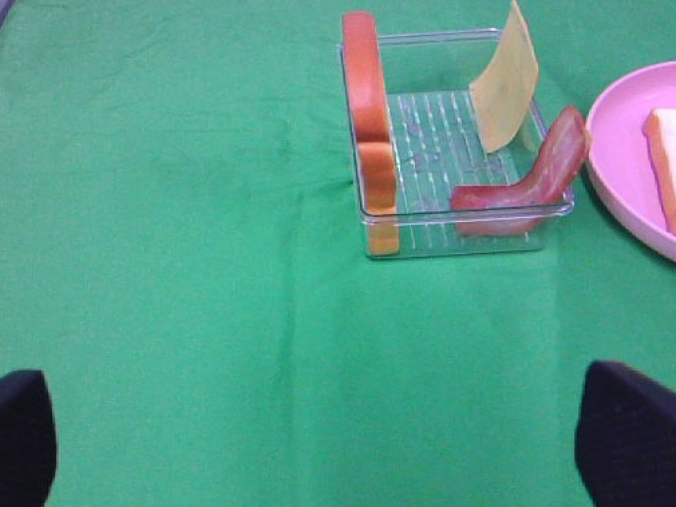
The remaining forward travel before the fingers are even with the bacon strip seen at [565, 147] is 29.7 centimeters.
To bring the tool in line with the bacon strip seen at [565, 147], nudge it right.
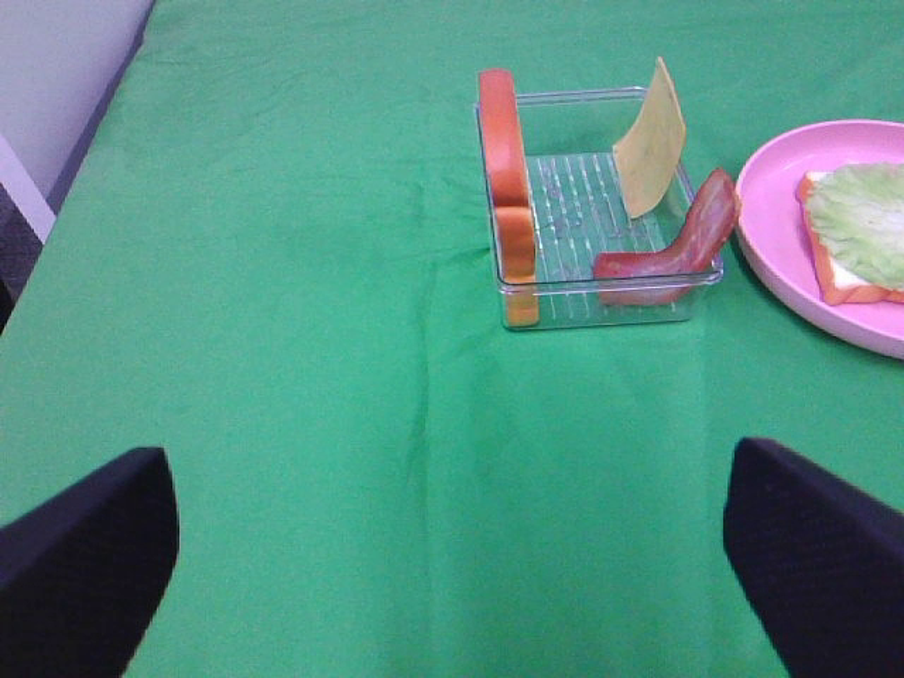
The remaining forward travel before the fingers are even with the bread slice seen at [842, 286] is 30.3 centimeters.
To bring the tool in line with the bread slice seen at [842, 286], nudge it right.
